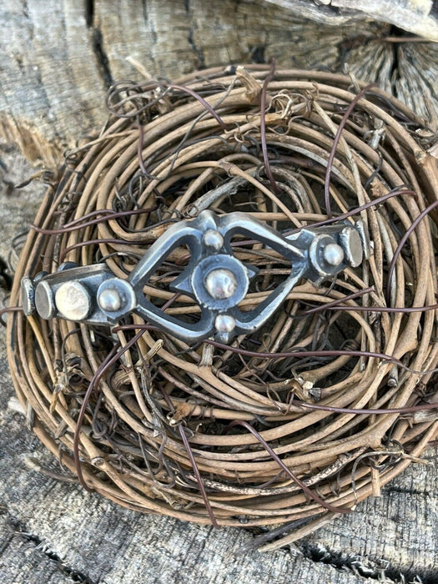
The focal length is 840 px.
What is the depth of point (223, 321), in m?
0.136
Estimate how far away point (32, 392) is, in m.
0.168
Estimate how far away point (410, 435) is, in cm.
16.0
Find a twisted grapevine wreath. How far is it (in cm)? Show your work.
Pixel: (274, 376)
Opposite edges: (194, 520), (291, 73)
Apparent span = sqrt((291 - 194)^2 + (520 - 73)^2) = 457 px
Actual span ≈ 8.7 cm
Depth = focal length * actual span / apparent span = 840 * 8.7 / 457 = 16.0 cm
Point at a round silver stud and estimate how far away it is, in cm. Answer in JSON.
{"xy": [73, 301], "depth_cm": 13.9}
